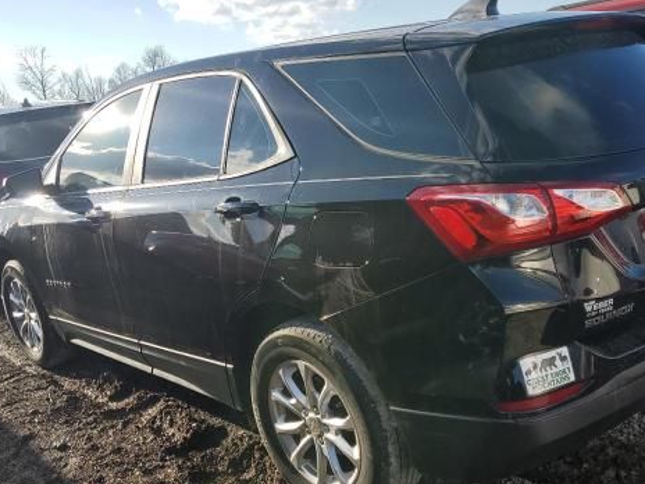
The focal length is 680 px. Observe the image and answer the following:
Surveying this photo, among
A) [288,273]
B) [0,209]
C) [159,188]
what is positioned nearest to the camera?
[288,273]

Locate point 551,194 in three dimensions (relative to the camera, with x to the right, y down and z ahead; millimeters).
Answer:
(671, -141, 1981)

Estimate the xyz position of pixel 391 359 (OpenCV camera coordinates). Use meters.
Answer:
(0.23, 0.39, 2.23)

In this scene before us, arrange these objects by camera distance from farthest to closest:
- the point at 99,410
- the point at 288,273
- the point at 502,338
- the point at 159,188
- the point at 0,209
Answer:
the point at 0,209, the point at 99,410, the point at 159,188, the point at 288,273, the point at 502,338

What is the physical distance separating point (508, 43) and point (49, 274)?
321 centimetres

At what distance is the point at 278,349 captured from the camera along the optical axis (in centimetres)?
264

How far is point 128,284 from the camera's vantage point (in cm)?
350

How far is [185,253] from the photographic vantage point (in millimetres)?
3010

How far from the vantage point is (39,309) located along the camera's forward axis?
465cm

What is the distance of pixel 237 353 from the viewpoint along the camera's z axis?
9.58 feet

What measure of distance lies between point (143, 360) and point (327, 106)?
1.83 meters

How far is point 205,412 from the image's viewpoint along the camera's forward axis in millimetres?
3775

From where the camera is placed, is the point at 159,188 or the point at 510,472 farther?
the point at 159,188

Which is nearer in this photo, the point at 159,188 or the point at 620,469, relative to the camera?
the point at 620,469

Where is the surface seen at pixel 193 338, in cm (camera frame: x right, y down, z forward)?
(-58, 44, 313)

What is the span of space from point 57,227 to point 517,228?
301 cm

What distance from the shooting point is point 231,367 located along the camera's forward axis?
297 cm

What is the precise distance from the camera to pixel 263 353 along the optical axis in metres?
2.73

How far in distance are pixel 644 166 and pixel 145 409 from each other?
299cm

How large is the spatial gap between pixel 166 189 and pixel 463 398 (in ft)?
5.85

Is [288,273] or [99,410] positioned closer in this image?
[288,273]

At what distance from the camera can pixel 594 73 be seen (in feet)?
7.91

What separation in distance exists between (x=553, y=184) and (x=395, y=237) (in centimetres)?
51
